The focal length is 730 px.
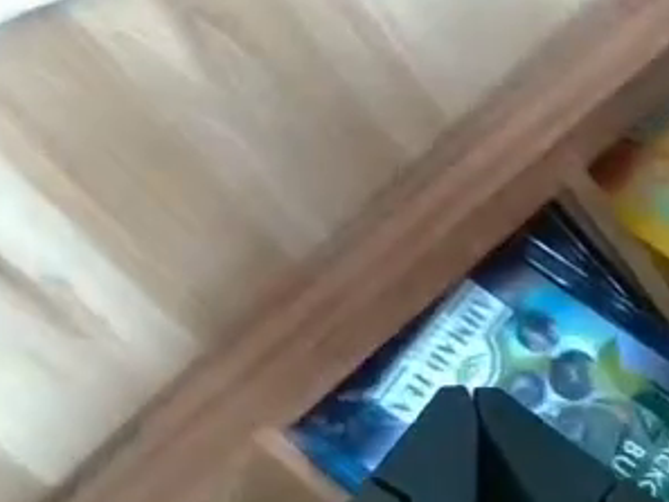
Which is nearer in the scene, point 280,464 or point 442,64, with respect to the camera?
point 280,464

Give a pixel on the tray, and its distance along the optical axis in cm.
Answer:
(422, 221), 15.3 cm

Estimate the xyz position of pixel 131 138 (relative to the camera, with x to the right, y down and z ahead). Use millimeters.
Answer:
(-45, -25, 171)

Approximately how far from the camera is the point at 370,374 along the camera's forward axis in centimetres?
14.8

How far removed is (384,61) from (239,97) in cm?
3.4

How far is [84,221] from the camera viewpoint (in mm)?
175

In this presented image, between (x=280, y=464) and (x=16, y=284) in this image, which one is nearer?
(x=280, y=464)

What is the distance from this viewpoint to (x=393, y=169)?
18.0cm

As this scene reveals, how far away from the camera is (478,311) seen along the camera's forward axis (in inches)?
5.73

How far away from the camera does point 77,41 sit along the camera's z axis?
0.164 m

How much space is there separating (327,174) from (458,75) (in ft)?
0.129

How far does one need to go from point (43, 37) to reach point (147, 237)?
48 millimetres

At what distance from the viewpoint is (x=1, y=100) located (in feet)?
0.542

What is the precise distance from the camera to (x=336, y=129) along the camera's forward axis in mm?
176

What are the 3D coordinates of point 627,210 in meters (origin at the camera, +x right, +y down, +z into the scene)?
(0.059, -0.008, 0.141)

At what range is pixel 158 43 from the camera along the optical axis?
0.166m

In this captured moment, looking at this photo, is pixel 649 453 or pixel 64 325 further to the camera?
pixel 64 325

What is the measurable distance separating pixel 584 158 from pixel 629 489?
0.272 ft
